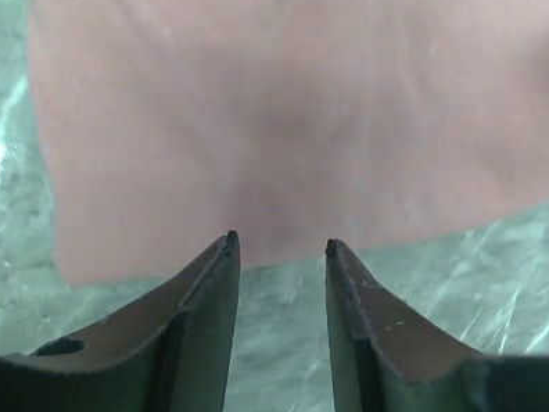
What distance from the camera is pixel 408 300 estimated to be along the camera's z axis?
0.861 ft

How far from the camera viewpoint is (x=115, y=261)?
0.695 feet

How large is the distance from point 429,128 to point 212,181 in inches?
3.84

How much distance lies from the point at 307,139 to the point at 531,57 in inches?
4.48

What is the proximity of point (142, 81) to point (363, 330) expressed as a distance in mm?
140

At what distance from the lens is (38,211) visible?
197 millimetres

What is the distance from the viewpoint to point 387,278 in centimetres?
25.4

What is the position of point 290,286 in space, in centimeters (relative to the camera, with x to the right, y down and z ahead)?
(0.7, 3.5, 23.9)

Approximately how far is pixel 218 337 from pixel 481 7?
0.609 ft

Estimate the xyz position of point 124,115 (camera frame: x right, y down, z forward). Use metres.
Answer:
(-0.053, -0.032, 0.195)

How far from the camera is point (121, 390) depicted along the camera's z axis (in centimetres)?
5.5

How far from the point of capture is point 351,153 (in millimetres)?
227

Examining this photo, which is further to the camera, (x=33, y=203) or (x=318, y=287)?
(x=318, y=287)

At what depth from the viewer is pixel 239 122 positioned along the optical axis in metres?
0.209

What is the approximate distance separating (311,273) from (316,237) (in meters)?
0.017

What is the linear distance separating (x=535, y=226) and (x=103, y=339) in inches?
9.85

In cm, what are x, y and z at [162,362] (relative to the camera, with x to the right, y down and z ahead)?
(-1.5, 2.1, 7.6)

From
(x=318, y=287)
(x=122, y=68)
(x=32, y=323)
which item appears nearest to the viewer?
(x=122, y=68)

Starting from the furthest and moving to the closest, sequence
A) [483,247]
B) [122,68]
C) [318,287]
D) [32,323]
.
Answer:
[483,247], [318,287], [32,323], [122,68]

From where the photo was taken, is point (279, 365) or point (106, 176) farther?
point (279, 365)

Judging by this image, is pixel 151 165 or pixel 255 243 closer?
pixel 151 165

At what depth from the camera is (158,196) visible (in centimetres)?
20.9

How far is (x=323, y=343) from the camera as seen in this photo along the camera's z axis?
0.255 meters
